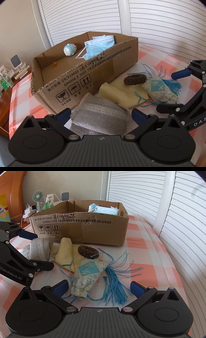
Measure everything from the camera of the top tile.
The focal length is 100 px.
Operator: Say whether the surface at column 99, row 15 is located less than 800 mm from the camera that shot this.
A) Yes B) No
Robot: A
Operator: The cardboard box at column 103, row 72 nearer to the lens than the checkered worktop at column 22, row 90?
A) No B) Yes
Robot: B
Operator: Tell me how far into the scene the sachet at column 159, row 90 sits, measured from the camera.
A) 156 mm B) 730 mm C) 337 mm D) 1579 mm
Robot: A
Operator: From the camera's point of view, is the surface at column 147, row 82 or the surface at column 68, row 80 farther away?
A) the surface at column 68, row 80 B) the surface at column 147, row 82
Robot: B
